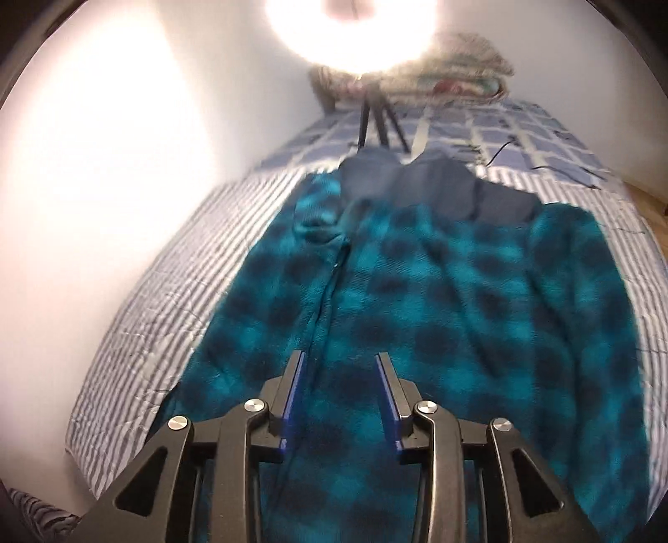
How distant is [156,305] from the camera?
351mm

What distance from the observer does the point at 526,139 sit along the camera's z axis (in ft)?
1.468

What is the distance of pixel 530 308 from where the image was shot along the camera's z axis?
0.605 ft

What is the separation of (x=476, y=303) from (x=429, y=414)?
0.567ft

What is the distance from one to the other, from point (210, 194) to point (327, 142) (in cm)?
34.2

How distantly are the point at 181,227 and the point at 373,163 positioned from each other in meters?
0.435

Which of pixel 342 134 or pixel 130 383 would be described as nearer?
pixel 130 383

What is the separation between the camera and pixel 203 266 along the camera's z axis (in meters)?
0.377

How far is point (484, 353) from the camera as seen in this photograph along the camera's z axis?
0.593 feet

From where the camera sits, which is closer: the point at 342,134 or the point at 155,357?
the point at 155,357

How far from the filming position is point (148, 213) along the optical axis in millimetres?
428

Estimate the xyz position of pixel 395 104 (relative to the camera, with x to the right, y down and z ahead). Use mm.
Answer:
(244, -705, 784)

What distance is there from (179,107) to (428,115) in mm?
713

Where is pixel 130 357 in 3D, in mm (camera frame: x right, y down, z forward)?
(-308, 105, 295)

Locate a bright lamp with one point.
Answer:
(355, 29)

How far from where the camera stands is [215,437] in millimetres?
67

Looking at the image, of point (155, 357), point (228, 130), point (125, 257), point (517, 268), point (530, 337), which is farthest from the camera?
point (228, 130)

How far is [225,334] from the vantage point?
24.1 centimetres
